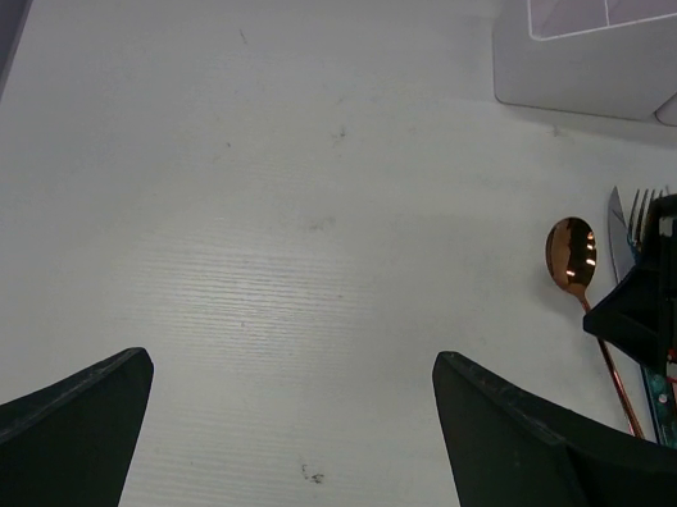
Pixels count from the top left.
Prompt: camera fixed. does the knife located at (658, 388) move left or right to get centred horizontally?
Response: Left.

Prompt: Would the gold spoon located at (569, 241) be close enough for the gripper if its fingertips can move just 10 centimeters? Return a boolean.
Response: False

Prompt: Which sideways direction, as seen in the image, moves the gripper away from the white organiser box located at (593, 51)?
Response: Left.

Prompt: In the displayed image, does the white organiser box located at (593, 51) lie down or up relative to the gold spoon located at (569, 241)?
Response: Up.

